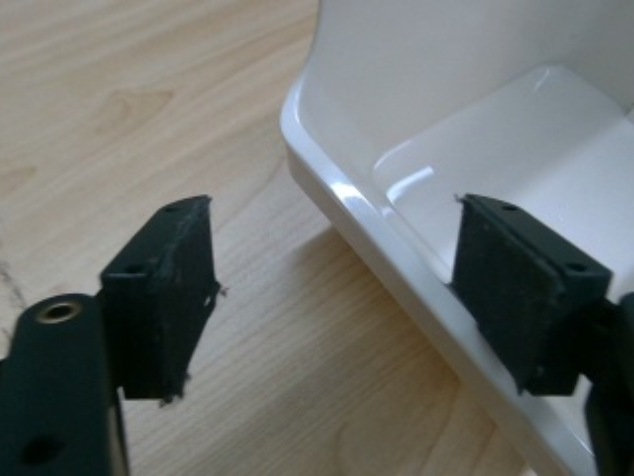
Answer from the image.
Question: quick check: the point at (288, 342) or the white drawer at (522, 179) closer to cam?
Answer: Closer: the point at (288, 342)

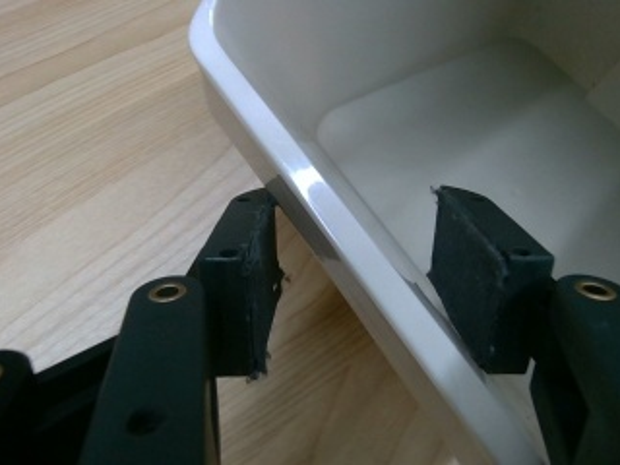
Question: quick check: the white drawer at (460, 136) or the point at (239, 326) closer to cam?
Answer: Closer: the point at (239, 326)

